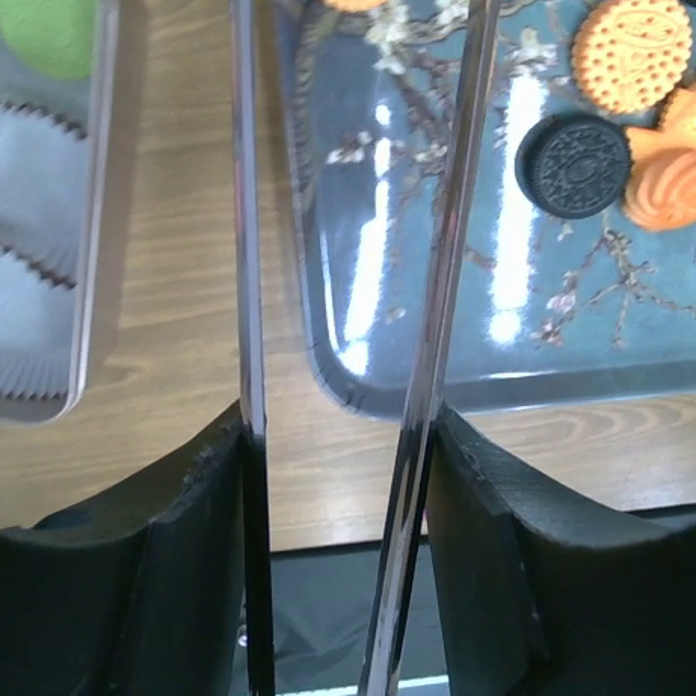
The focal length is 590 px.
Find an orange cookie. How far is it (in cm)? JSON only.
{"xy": [631, 47], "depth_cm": 24.2}
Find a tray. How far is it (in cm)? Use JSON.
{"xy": [598, 307], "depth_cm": 30.4}
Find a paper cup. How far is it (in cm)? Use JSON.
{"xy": [6, 319], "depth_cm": 27.8}
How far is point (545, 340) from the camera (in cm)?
31.0
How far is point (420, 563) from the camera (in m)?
0.369
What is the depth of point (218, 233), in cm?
27.8
